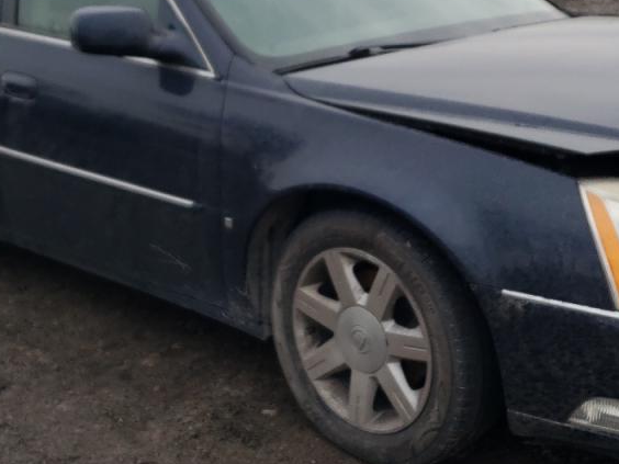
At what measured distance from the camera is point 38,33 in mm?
4332

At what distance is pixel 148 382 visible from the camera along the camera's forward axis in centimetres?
405

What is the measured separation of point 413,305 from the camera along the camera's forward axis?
3.15 m

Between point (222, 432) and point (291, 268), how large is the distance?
1.90 ft

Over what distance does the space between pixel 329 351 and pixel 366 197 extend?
0.51 metres

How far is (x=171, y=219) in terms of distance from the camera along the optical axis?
12.5 ft

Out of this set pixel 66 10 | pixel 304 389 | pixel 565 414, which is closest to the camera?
pixel 565 414

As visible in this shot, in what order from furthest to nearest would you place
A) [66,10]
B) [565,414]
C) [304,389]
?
[66,10]
[304,389]
[565,414]

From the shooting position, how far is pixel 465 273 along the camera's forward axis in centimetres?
299

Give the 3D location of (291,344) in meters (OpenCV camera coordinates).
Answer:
(-0.05, 0.33, 3.57)

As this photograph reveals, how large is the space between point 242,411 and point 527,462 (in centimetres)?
92

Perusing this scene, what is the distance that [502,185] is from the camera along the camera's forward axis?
2.96 meters

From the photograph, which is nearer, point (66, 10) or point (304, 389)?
point (304, 389)

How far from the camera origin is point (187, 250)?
3811 mm

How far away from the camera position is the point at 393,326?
3248mm

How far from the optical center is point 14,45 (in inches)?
172

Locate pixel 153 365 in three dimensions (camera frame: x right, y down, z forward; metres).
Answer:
(-0.53, 0.45, 4.18)

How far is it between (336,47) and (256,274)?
76 cm

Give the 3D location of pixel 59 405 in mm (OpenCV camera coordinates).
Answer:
(-792, 549, 3910)

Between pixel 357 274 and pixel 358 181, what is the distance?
30 cm

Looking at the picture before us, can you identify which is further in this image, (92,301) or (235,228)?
(92,301)

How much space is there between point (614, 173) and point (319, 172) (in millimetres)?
819

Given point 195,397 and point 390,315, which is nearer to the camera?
point 390,315
